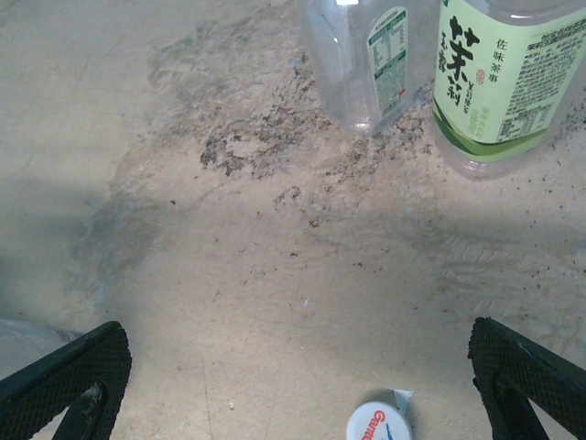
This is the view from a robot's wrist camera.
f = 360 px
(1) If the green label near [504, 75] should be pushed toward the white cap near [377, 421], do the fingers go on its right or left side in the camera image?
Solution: right
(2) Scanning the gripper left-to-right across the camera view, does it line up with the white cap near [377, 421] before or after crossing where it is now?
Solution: after
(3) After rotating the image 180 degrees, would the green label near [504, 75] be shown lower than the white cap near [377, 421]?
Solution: yes
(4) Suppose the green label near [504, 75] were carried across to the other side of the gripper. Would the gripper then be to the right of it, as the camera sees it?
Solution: yes
